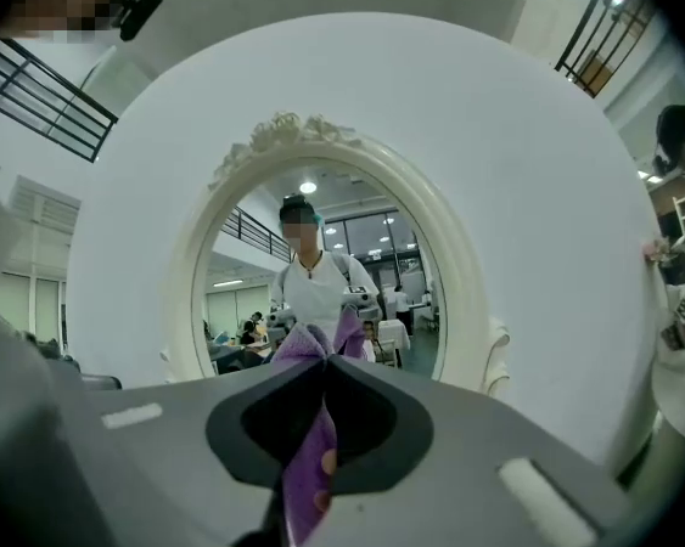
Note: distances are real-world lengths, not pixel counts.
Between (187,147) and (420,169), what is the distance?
57.1 cm

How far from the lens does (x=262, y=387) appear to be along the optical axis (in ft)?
0.219

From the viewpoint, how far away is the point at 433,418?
50mm

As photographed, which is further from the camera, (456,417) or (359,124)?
(359,124)

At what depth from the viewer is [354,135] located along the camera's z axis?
26.2 cm

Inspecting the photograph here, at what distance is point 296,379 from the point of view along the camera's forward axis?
0.267 ft

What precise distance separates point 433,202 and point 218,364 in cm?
111.2

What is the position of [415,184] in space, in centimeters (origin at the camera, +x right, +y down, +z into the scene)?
(10.8, -12.9, 24.6)

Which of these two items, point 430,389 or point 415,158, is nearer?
point 430,389

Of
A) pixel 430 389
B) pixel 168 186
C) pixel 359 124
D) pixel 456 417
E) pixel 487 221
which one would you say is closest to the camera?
pixel 456 417

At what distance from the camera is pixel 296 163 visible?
12.37 inches

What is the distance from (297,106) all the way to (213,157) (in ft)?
0.717

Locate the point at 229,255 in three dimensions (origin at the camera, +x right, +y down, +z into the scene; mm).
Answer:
(-2312, -355, 3361)

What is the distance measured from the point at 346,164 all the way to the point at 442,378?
0.379m

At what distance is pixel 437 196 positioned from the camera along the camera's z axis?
241 millimetres

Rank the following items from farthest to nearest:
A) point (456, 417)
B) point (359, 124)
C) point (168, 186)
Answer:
point (168, 186) > point (359, 124) > point (456, 417)

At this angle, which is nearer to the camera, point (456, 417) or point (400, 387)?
point (456, 417)

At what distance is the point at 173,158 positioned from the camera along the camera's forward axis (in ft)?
1.119

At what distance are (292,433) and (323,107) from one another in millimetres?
478

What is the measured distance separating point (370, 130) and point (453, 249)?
0.245 meters

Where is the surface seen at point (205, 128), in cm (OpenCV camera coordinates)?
(-36.9, -40.0, 34.0)

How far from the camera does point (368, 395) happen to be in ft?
0.243

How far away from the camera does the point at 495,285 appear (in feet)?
0.748
